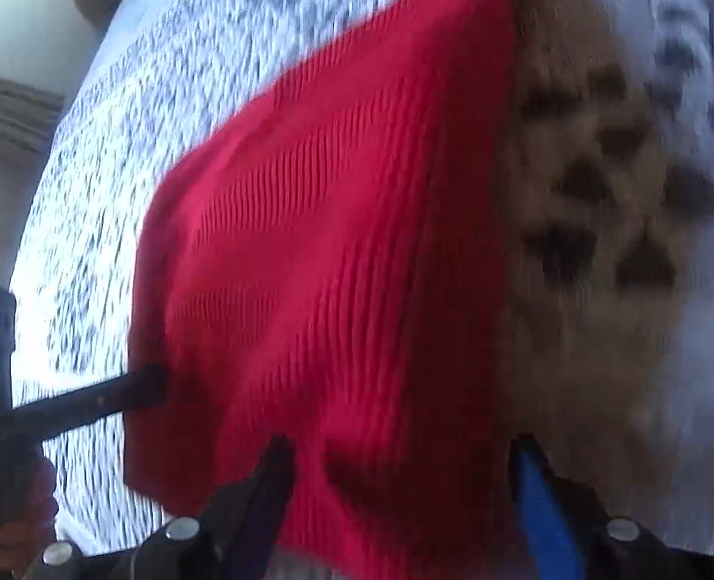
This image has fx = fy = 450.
Could you tell me how far apart pixel (680, 292) and pixel (176, 90) really are?
A. 29.6 cm B. 15.8 cm C. 8.5 cm D. 55.2 cm
D
What distance separates pixel (658, 55) from the camera?
A. 5.4 cm B. 12.6 cm C. 8.3 cm
B
How far is pixel (699, 527) from where the picture was taken?
A. 4.2 cm B. 8.8 cm C. 2.0 cm
B
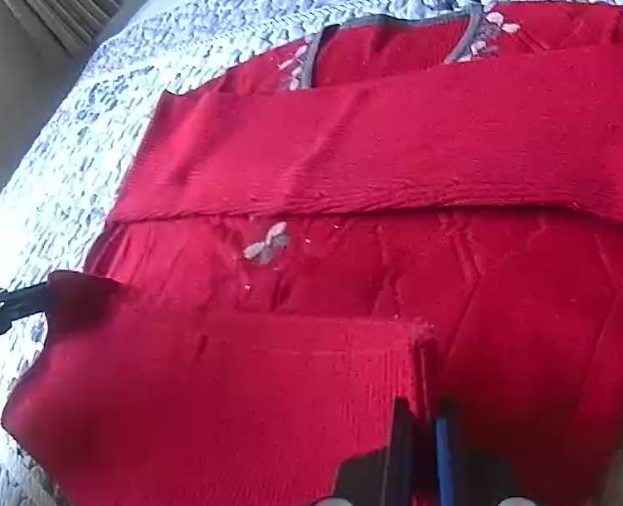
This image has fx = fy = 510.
Could you tell me how far apart pixel (608, 313) and pixel (513, 389) really are?
A. 9.8 cm B. 20.4 cm C. 4.7 cm
C
What distance separates pixel (595, 324) from the camera?
A. 3.6 cm B. 7.7 cm C. 16.8 cm
C
How far is pixel (377, 217) from where the picture was taken?
A. 27.1 cm B. 14.7 cm
A
